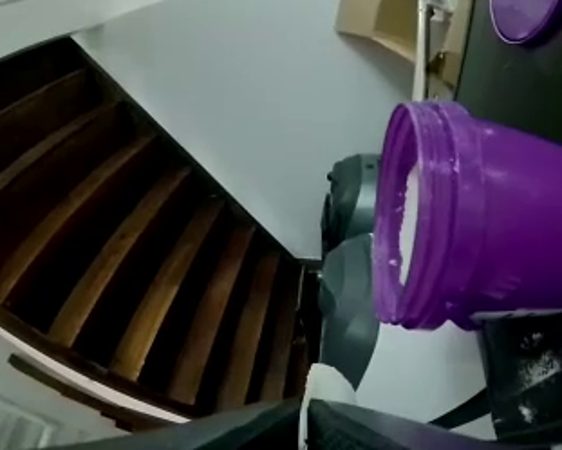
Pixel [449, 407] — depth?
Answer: roughly 40.6 centimeters
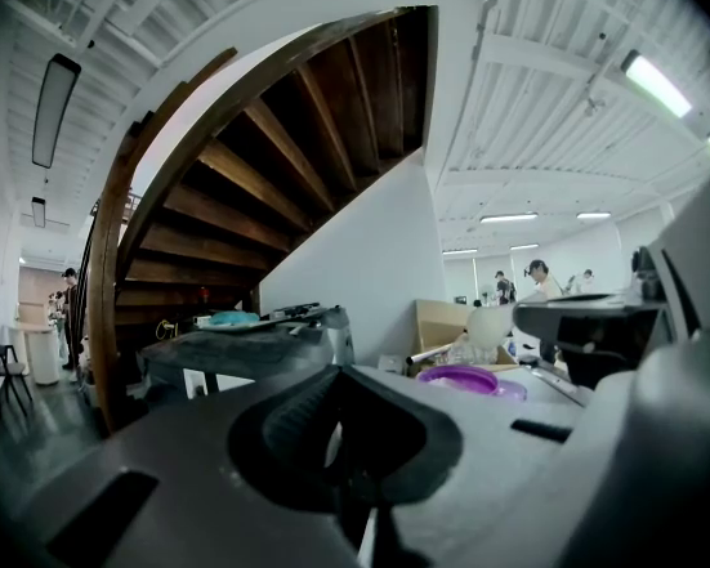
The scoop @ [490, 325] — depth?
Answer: roughly 18.2 centimeters
